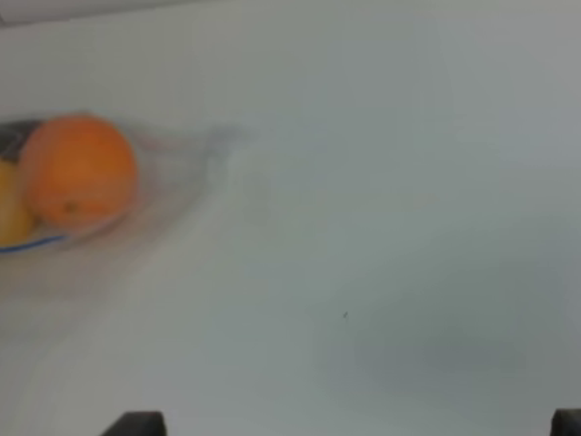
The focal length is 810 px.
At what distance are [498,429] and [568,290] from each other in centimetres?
9.0

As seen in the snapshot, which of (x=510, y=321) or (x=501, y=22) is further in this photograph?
(x=501, y=22)

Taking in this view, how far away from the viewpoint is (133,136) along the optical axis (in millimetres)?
615

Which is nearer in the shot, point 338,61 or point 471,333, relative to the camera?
point 471,333

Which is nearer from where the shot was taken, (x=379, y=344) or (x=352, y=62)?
(x=379, y=344)

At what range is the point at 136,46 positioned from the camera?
0.705 m

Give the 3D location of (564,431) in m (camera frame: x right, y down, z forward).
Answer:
(0.037, 0.028, 0.106)

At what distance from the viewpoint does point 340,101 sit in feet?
1.904

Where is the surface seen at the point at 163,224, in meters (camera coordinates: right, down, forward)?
(-0.084, 0.005, 0.537)

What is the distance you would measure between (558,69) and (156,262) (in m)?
0.294

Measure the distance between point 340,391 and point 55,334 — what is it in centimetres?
18.8

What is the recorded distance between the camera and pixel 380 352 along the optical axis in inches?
16.55

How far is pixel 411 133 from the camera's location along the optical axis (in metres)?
0.536

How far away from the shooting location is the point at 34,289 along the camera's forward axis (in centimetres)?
52.7

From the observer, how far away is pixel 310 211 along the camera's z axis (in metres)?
0.509

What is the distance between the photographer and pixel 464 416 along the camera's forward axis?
381mm

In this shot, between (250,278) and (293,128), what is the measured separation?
136mm

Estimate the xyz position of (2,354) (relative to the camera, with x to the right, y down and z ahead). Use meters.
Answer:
(-0.173, 0.083, 0.494)

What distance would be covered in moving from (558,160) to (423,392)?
0.177 metres

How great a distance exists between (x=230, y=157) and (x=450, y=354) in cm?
23.1

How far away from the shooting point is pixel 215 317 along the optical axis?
1.538ft
